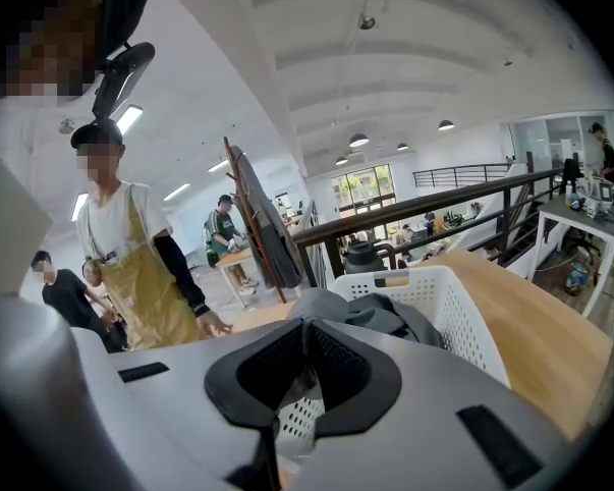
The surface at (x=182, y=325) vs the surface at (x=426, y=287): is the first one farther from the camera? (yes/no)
Yes.
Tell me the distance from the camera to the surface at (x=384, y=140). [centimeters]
470.2 cm.
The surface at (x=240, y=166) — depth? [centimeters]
88.3 cm.
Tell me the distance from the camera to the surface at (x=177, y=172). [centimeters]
384.9 cm.
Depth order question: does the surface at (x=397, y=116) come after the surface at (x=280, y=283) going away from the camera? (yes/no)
Yes.
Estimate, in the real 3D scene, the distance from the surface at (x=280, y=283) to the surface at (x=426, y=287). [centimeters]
96.6 cm.
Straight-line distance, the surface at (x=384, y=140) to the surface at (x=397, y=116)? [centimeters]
117.9 cm.
